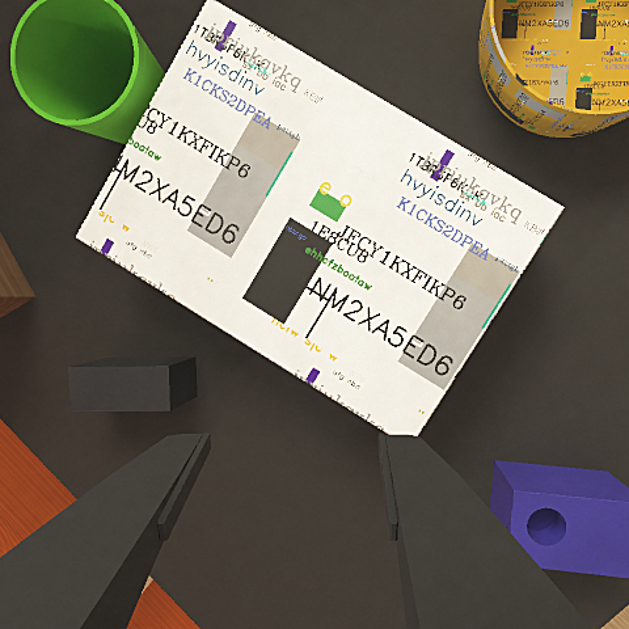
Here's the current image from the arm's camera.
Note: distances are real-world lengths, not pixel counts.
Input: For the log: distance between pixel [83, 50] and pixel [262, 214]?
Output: 17 centimetres.
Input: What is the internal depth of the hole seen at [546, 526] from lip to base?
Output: 2 centimetres.
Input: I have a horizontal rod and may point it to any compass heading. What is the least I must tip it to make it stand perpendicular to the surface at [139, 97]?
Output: 8°.
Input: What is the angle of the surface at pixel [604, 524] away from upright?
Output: 90°.
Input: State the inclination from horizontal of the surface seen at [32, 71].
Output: 82°.
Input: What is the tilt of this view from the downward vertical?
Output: 9°.
